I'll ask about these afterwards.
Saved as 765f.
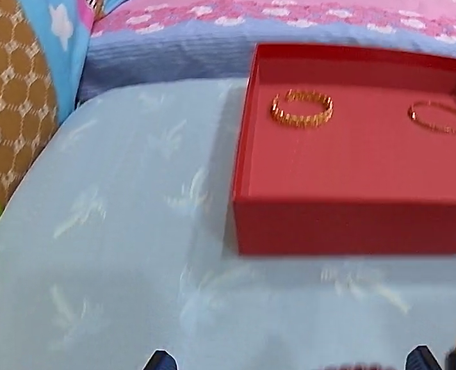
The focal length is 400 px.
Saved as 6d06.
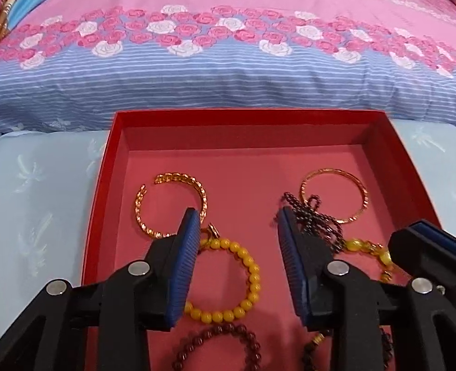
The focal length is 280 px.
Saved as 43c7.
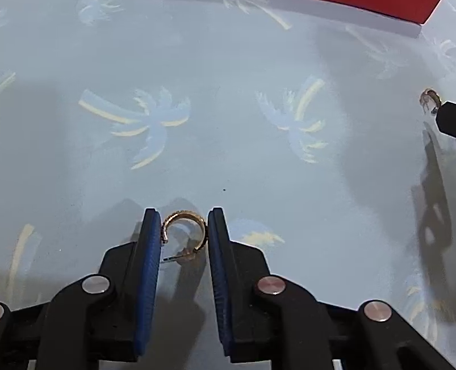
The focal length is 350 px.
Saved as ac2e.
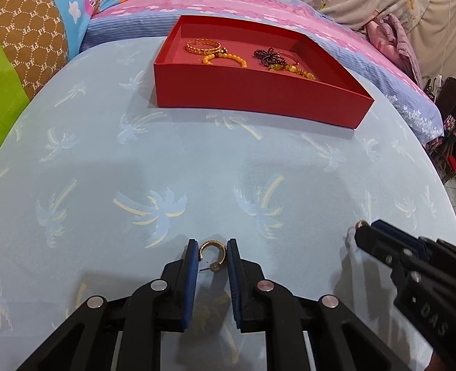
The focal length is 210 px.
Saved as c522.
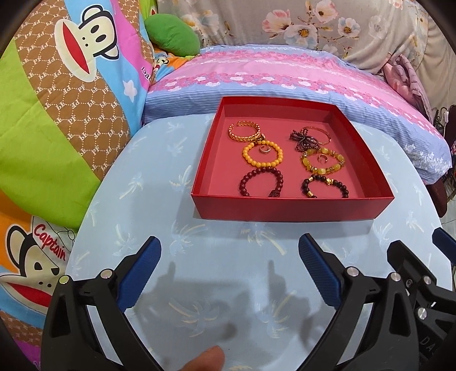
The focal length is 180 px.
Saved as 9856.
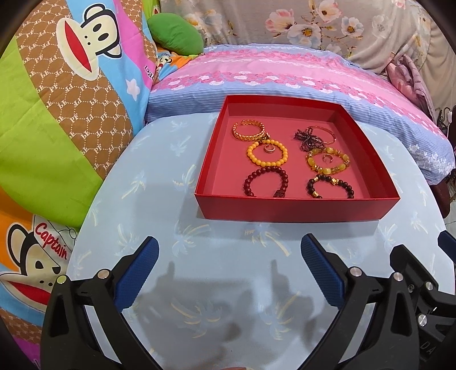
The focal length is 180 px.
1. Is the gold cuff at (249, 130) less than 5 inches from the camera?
no
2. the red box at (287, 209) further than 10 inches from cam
no
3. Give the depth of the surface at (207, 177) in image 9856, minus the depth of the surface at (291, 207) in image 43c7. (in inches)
2.1 inches
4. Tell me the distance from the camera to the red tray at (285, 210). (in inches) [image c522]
6.7 inches
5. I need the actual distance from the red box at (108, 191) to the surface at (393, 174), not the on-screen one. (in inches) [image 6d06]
9.2 inches
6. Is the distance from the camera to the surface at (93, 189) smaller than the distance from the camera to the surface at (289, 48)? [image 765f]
yes
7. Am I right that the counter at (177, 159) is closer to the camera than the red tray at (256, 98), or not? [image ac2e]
yes
